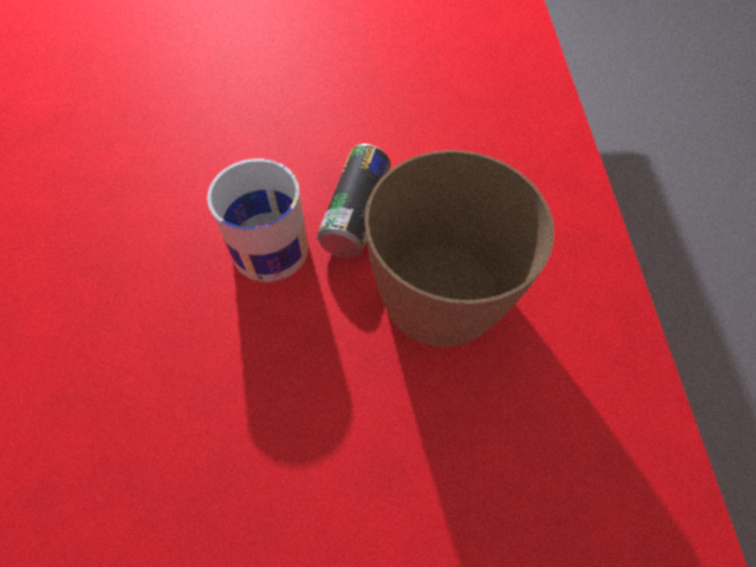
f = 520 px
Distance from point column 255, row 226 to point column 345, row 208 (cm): 11.6 centimeters
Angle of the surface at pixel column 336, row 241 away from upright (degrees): 0 degrees
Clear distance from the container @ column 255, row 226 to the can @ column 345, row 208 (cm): 1.2 centimeters
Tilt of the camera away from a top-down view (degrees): 30 degrees
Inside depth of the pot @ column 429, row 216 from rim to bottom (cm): 13.2 centimeters
